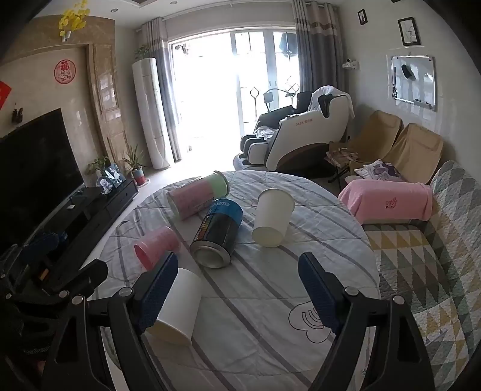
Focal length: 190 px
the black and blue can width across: 2 inches.
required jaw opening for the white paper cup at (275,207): 2 inches.
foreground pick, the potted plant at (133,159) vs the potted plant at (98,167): The potted plant at (98,167).
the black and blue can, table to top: 2 inches.
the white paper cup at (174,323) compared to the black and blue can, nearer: The white paper cup.
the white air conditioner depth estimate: 73 inches.
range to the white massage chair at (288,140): 63 inches.
